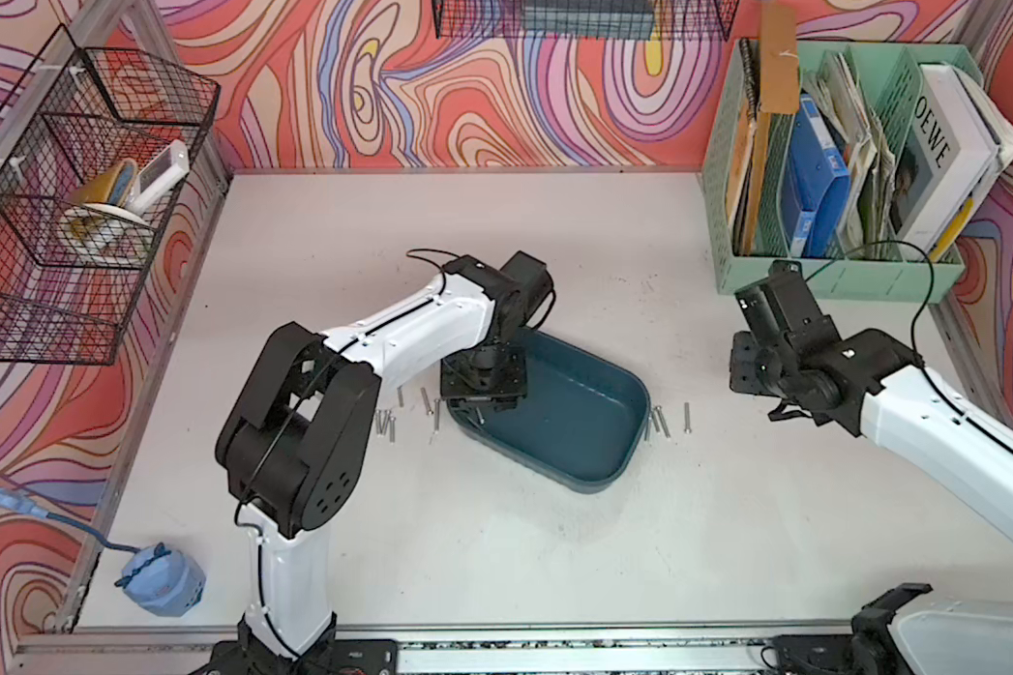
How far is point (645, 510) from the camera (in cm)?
87.2
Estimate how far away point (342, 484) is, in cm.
52.0
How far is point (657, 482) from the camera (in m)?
0.897
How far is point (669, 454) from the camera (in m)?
0.922
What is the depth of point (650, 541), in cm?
84.3
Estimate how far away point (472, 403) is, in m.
0.823
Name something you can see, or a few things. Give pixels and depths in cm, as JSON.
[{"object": "blue binder in organizer", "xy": [818, 205], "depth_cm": 95.5}, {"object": "white tube in left basket", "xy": [159, 177], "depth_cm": 75.5}]
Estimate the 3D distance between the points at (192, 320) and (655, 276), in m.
0.701
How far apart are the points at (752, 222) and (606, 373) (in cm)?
28.4
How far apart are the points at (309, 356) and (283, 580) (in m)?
0.191
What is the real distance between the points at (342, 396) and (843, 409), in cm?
40.2
